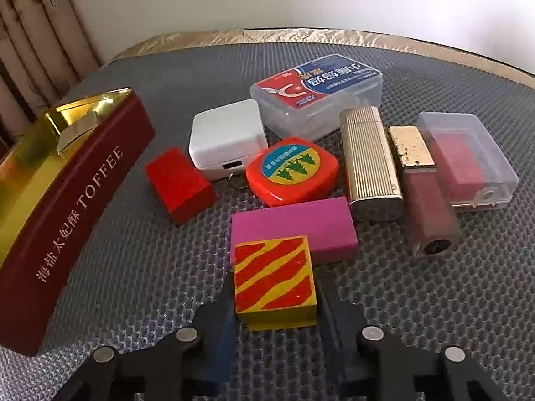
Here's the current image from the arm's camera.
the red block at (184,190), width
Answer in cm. around 3.2 centimeters
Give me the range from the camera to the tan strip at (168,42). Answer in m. around 0.455 meters
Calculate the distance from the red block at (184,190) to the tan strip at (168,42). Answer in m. around 0.464 meters
